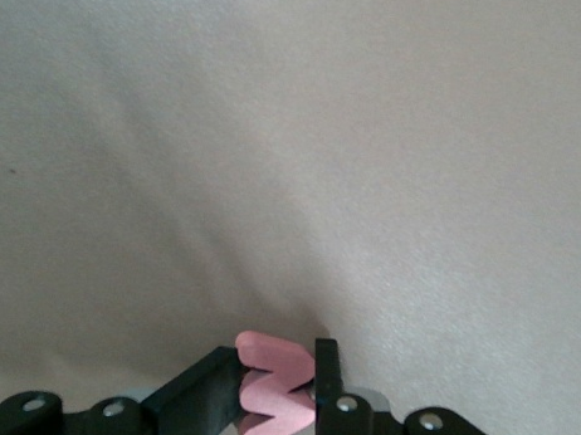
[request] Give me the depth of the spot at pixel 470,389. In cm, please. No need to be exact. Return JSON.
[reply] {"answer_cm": 16}
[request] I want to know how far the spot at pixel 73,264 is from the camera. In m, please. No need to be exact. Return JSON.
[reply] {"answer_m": 0.15}
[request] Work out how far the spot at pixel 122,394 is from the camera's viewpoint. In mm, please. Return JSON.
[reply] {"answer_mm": 156}
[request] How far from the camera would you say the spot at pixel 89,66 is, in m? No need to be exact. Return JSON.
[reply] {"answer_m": 0.15}
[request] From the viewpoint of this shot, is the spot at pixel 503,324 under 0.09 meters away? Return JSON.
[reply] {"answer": false}
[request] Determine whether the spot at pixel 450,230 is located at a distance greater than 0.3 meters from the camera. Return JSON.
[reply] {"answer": false}
